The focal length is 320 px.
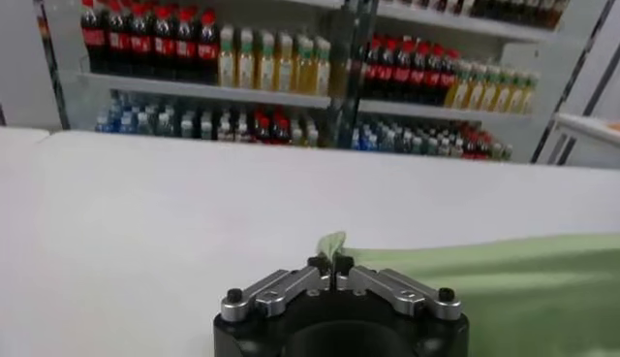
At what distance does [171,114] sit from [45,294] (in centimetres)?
109.7

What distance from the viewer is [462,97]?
1.399 metres

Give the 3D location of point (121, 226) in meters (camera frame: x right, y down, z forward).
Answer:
(-0.208, 0.049, 0.344)

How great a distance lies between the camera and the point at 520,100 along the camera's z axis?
1451 millimetres

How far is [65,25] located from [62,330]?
1.170 metres

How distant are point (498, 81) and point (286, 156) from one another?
1.287m

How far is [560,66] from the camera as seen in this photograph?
1379mm

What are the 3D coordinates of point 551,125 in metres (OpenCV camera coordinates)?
(1.050, -0.246, 1.385)

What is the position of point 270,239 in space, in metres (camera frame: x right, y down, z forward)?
(-0.048, 0.065, 0.363)

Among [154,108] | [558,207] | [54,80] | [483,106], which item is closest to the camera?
[558,207]

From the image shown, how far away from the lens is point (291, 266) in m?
0.332

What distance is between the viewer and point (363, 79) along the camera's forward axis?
118.0cm

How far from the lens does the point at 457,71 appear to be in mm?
1365

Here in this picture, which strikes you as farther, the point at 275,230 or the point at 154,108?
the point at 154,108

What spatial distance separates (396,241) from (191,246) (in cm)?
24.0

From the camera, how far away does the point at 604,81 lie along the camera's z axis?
2253 mm

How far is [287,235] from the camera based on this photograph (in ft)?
1.221

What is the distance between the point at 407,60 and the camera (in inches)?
51.06

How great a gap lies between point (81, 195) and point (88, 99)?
39.71 inches

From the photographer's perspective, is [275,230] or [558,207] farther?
[558,207]

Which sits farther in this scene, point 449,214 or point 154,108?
point 154,108

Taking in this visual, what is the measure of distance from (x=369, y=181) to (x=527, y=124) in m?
1.394

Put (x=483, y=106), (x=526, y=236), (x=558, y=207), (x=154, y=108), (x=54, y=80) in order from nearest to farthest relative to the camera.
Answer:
(x=526, y=236) < (x=558, y=207) < (x=54, y=80) < (x=154, y=108) < (x=483, y=106)
